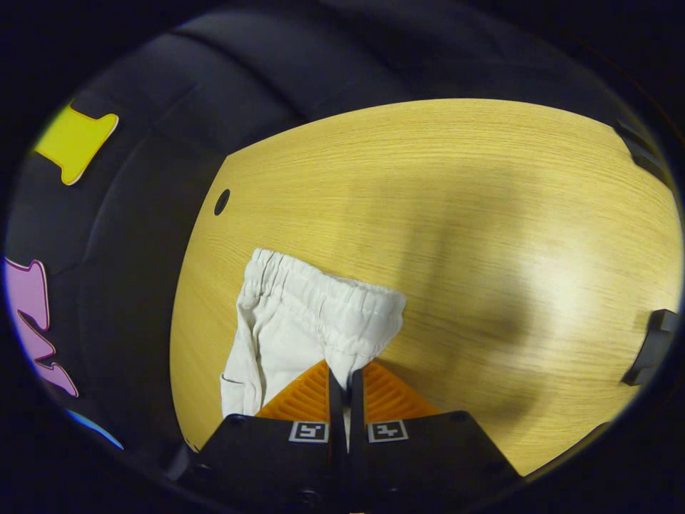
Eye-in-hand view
### Okay, the spot at (441, 315) versus the spot at (154, 246): which one's closer to the camera?
The spot at (441, 315).

### which is nearer, the spot at (419, 338) or the spot at (270, 223)
The spot at (419, 338).

### Compute the norm of the vector from the spot at (154, 246) to the spot at (198, 313). (Unit: cm) Round it. Write numbers in words.
Twenty centimetres.

